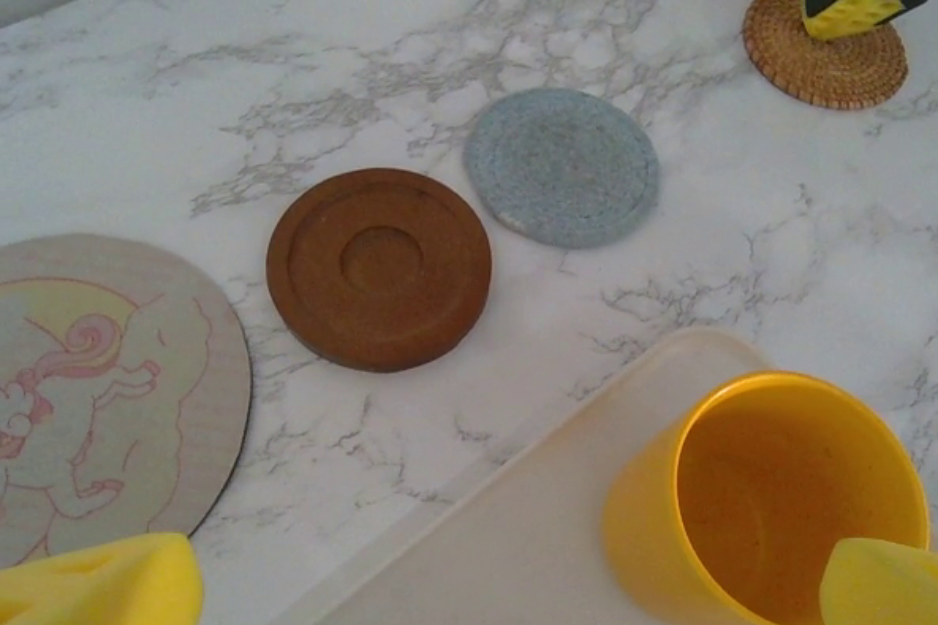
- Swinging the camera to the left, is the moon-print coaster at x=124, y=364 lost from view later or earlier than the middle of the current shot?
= later
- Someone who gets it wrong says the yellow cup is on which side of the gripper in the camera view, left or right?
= left
